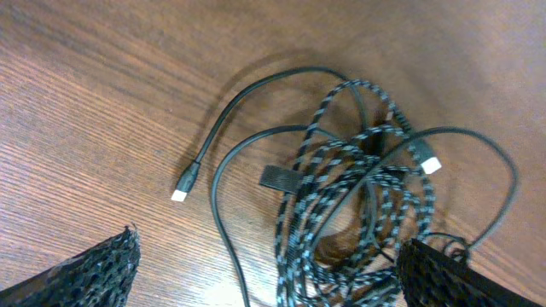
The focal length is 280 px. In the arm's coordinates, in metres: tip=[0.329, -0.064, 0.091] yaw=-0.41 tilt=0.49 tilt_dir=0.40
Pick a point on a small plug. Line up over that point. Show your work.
Small plug: pixel (188, 177)
Where the gripper would land: (220, 188)
Offset right in the image ≈ -0.021 m
Offset up in the image ≈ 0.009 m
Image right, in the arm's axes = (cos(yaw), sin(yaw)) = (cos(-0.41), sin(-0.41)) = (0.917, -0.399)
Image up, in the arm's axes = (-sin(yaw), cos(yaw)) = (0.399, 0.917)
Move = offset right · image right + offset up · image up = -0.021 · (0.917, -0.399) + 0.009 · (0.399, 0.917) = (-0.016, 0.017) m
Goal = tip + move = (0.329, -0.064) + (-0.016, 0.017) = (0.313, -0.047) m
Length of the move = √((-0.016)² + 0.017²) = 0.023 m
Lined up before the move (within 0.02 m)? 0.023 ≥ 0.02, so no
